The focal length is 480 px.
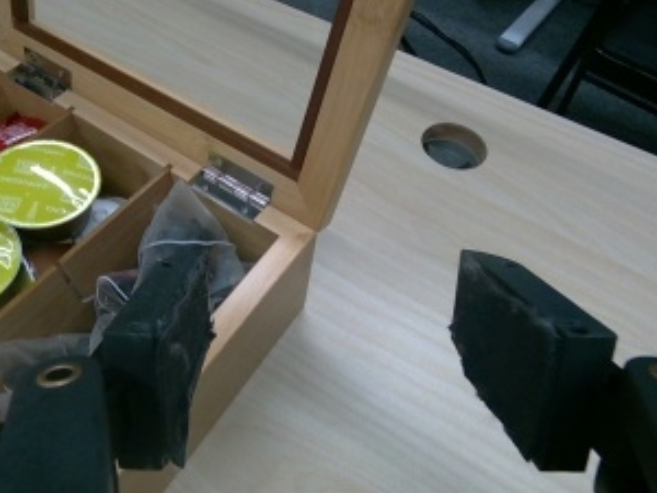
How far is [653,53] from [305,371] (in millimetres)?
937

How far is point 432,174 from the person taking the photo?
1.153ft

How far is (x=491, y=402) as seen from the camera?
0.088m

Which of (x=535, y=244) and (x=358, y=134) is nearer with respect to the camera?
(x=358, y=134)

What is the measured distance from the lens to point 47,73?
0.256m

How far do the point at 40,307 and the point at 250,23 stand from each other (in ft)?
1.108

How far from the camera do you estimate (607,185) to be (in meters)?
0.365

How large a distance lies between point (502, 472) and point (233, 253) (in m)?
0.171

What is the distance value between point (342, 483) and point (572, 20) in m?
1.948

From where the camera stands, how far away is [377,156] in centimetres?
35.5

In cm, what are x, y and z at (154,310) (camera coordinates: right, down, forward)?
(-2.8, 1.0, 7.3)

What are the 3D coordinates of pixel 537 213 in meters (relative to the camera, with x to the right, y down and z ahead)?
(0.144, -0.023, 0.342)

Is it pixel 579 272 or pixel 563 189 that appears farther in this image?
pixel 563 189

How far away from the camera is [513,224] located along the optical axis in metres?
0.334

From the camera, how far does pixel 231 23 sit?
430 mm

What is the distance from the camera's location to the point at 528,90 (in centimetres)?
147.6

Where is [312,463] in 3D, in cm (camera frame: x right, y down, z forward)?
(-0.8, 10.6, 23.2)

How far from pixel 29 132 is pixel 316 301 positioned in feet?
0.622

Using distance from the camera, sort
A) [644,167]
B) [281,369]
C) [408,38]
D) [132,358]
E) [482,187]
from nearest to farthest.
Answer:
[132,358] → [281,369] → [482,187] → [644,167] → [408,38]

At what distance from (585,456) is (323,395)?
186 millimetres

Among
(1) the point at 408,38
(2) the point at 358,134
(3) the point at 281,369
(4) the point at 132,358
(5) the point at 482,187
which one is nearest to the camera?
(4) the point at 132,358

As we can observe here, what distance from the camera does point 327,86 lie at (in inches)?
7.42
